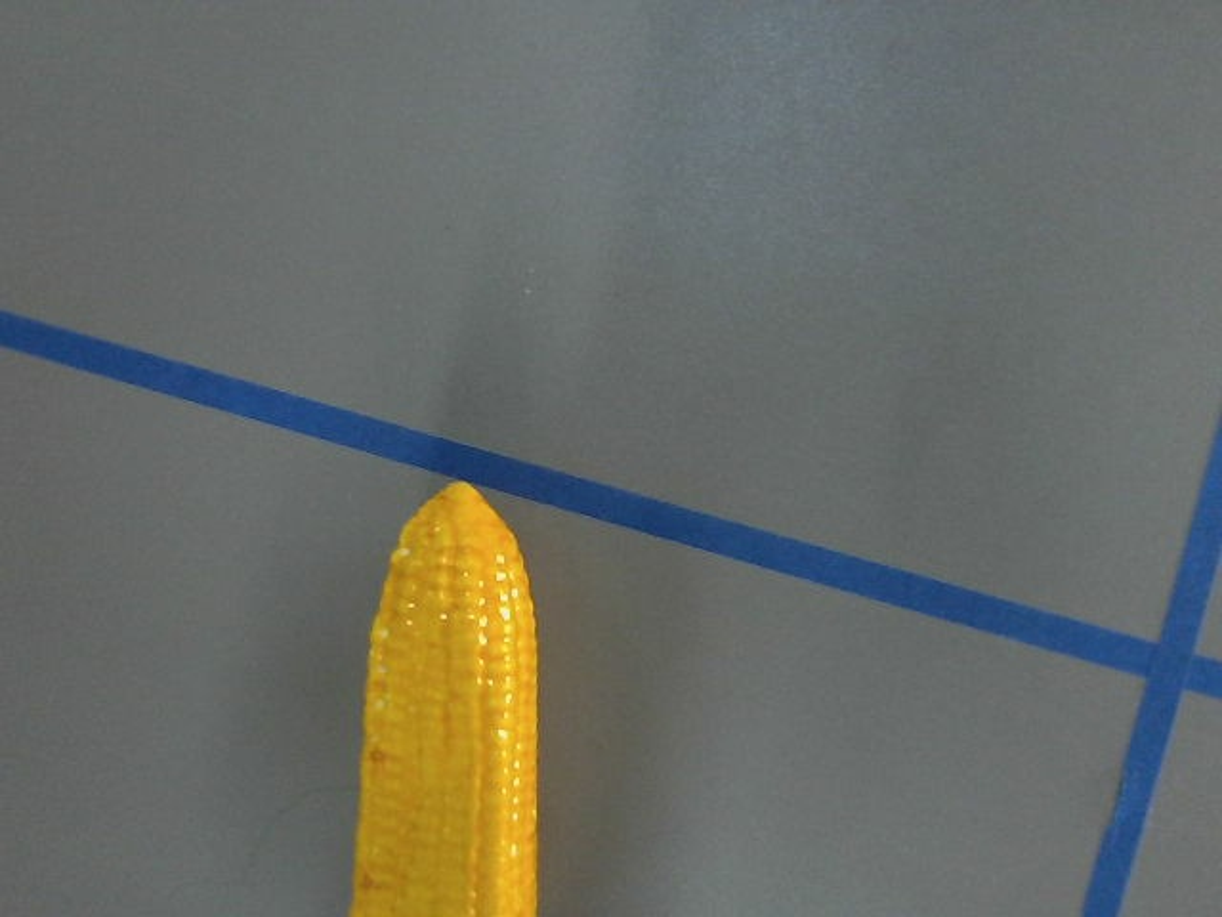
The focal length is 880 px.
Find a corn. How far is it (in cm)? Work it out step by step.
Location: (447, 845)
Edge pixels: (365, 700), (535, 700)
Span in pixels = 535 - 365 = 170 px
Physical span: about 4.2 cm
Depth = focal length * physical span / span in pixels = 880 * 4.2 / 170 = 21.7 cm
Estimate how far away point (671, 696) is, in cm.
24.8
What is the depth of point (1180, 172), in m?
0.24
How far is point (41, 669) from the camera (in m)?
0.25
